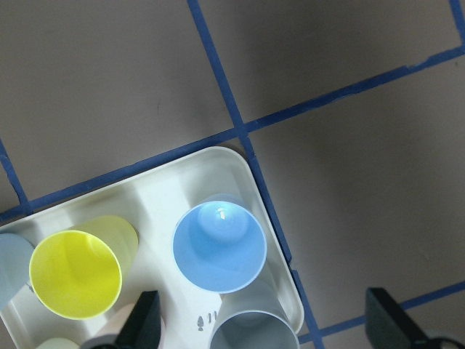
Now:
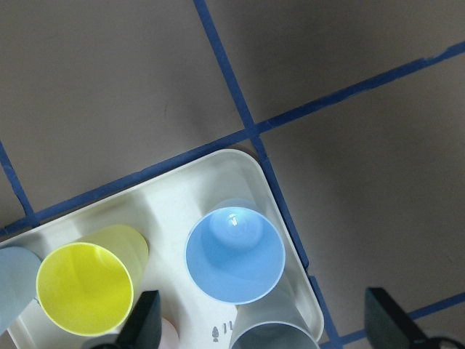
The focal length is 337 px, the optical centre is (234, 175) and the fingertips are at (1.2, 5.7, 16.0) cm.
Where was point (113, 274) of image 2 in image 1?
[103, 261]
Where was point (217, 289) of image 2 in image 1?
[203, 279]
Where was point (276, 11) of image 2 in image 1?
[268, 16]
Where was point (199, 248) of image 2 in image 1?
[186, 240]
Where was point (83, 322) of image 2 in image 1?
[72, 306]
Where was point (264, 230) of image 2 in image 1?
[250, 224]
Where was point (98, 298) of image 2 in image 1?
[88, 284]
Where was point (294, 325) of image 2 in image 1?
[275, 315]
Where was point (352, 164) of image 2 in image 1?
[335, 165]
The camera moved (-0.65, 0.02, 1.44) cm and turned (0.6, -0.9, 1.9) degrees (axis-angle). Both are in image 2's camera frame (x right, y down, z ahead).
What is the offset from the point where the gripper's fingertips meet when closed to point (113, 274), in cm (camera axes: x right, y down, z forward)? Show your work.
In image 1: (103, 261)
Lens distortion: small
Without the rotation = (103, 261) rotated by (-0.6, 0.9, -1.9) degrees = (112, 268)
Shift in y = 268 - 274 = -6 px, too small to triangulate
Depth by eye: about 32.3 cm
Right of the camera = (x - centre x) * depth / focal length = (113 - 234) * 32.3 / 337 = -11.6 cm
Down from the camera = (y - centre y) * depth / focal length = (274 - 175) * 32.3 / 337 = 9.5 cm
Offset = (right, down, depth) - fingertips = (-11.6, 9.5, 32.3) - (1.2, 5.7, 16.0) = (-12.8, 3.8, 16.3) cm
Is that point where the fingertips would close? no
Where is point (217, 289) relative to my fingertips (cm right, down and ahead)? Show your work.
In image 1: (203, 279)
Lens distortion: small
Without the rotation = (203, 279) rotated by (-0.6, 0.9, -1.9) degrees = (212, 284)
Shift in x = 212 - 217 = -5 px, too small to triangulate
Depth by eye: about 27.7 cm
Right of the camera = (x - centre x) * depth / focal length = (217 - 234) * 27.7 / 337 = -1.4 cm
Down from the camera = (y - centre y) * depth / focal length = (289 - 175) * 27.7 / 337 = 9.4 cm
Offset = (right, down, depth) - fingertips = (-1.4, 9.4, 27.7) - (1.2, 5.7, 16.0) = (-2.6, 3.7, 11.7) cm
Is that point where the fingertips would close? no
